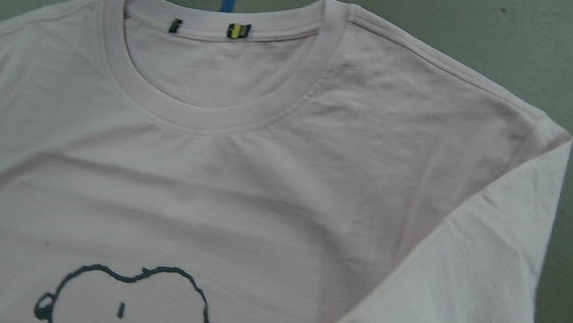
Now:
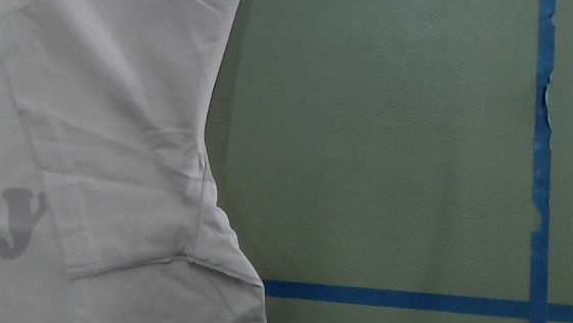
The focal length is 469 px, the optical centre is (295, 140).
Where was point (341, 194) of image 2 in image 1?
out of view
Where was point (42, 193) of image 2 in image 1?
out of view
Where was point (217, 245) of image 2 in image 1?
out of view
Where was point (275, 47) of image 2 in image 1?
out of view
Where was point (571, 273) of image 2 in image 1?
out of view
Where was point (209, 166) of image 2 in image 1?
out of view
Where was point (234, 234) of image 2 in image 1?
out of view
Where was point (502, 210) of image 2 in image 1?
out of view
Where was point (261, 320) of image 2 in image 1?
out of view
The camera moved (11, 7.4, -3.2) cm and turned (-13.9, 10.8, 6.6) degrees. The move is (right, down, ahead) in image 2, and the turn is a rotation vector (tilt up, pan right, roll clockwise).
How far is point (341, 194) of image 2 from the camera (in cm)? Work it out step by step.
Same point in image 1: out of view, so can't triangulate
Depth ≈ 28.4 cm
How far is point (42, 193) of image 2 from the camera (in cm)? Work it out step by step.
Same point in image 1: out of view, so can't triangulate
Depth ≈ 29.2 cm
